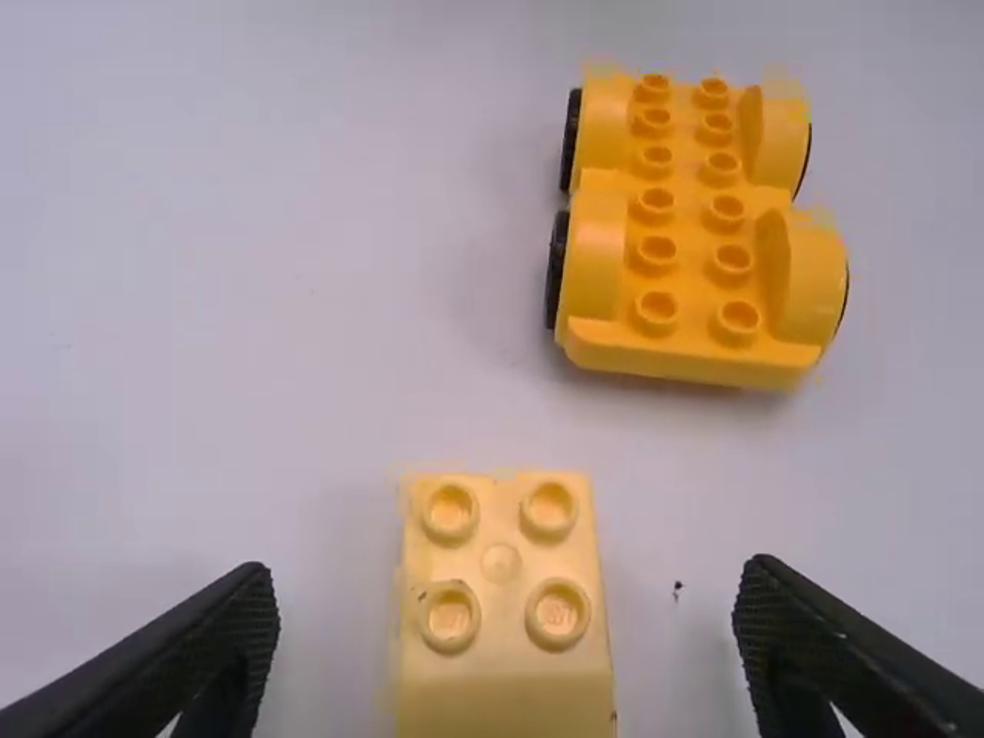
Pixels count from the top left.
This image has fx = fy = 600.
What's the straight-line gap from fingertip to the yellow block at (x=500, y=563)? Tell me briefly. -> The gap between the jaw tips and the yellow block at (x=500, y=563) is about 6 millimeters.
